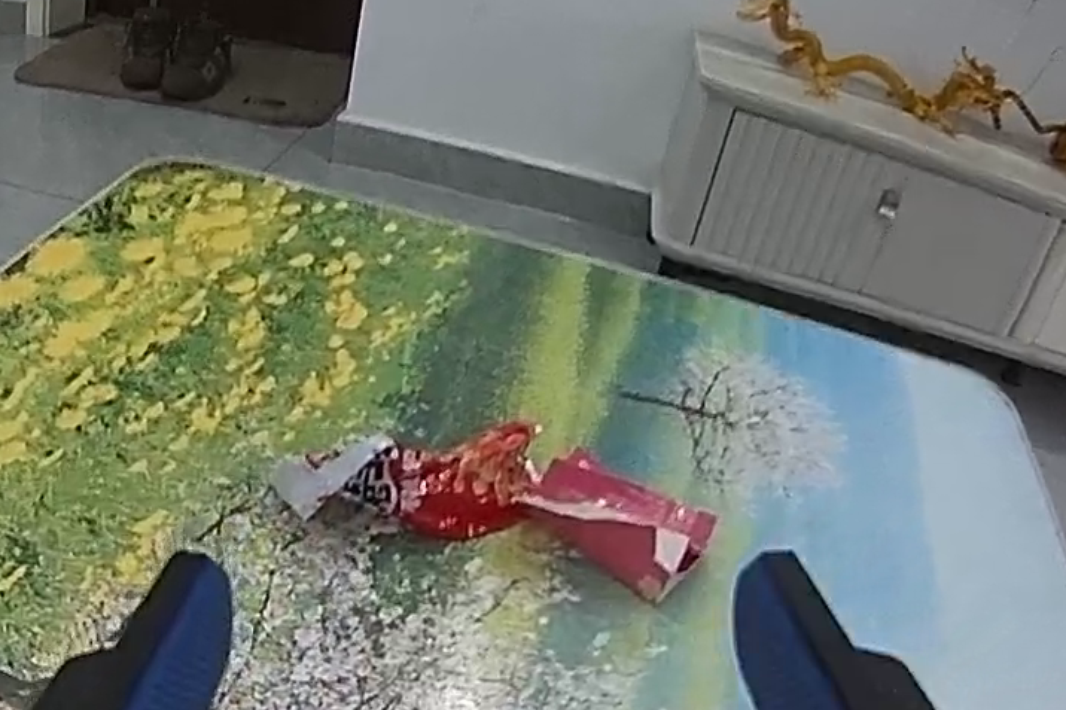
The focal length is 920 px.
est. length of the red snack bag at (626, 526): 6.6 cm.
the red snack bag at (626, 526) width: 3.5 cm.
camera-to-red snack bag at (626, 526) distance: 32.8 cm.
